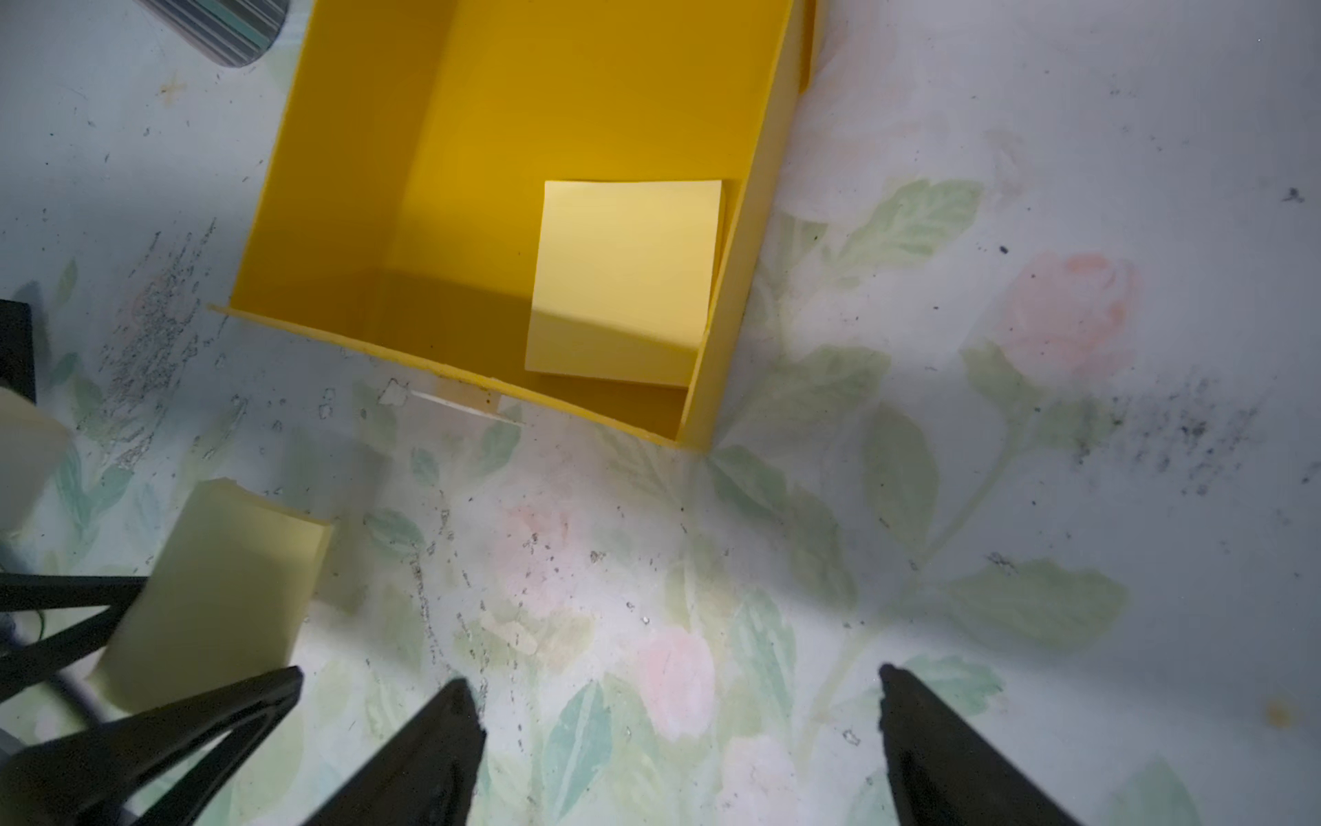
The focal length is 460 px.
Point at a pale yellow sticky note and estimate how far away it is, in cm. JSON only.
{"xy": [626, 253], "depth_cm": 19.1}
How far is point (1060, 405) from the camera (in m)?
0.163
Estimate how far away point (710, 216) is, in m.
0.184
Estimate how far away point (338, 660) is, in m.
0.220
